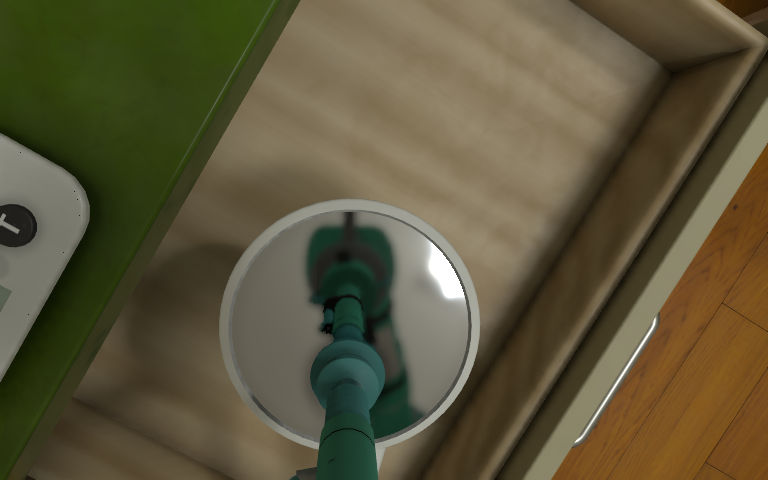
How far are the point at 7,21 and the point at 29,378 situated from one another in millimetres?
159

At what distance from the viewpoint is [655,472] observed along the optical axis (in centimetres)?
89.9

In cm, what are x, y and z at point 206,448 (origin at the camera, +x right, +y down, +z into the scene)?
(-13.5, 15.8, 38.6)

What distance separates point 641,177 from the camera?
0.343m

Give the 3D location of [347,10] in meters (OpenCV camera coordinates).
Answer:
(-0.026, -0.162, 0.360)

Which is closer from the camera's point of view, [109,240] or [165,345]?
[109,240]

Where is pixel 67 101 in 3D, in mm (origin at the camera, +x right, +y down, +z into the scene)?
(-140, -61, 224)

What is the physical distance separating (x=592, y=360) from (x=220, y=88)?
25.2 centimetres

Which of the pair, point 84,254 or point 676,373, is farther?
point 676,373

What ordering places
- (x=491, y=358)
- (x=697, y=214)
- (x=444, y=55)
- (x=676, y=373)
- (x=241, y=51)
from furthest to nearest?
1. (x=676, y=373)
2. (x=491, y=358)
3. (x=444, y=55)
4. (x=697, y=214)
5. (x=241, y=51)

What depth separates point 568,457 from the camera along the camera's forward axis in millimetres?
884

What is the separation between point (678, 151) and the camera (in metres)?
0.319

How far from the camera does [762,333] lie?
88.6 cm

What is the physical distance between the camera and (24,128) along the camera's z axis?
22.4cm

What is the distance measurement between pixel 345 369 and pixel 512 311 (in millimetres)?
217

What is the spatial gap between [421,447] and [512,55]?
12.02 inches

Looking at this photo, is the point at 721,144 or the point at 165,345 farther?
the point at 165,345

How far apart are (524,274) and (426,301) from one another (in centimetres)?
18.8

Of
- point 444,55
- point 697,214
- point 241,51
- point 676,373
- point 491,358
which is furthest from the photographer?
point 676,373

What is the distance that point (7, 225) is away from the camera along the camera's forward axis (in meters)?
0.208

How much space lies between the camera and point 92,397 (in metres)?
0.376

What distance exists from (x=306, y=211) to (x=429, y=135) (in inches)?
7.19

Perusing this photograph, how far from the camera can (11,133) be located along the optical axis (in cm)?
22.4
